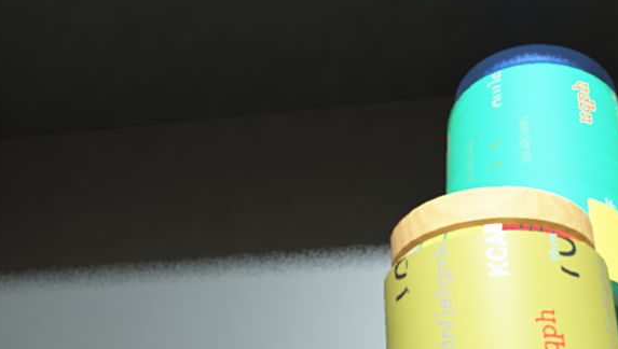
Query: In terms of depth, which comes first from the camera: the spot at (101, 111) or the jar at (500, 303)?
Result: the jar at (500, 303)
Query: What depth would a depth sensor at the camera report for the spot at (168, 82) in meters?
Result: ~0.685 m
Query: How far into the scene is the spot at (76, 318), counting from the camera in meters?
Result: ~0.620 m
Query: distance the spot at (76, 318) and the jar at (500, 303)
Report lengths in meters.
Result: ~0.306 m
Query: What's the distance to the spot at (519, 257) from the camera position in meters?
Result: ~0.388 m
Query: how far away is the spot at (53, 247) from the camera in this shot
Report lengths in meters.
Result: ~0.660 m
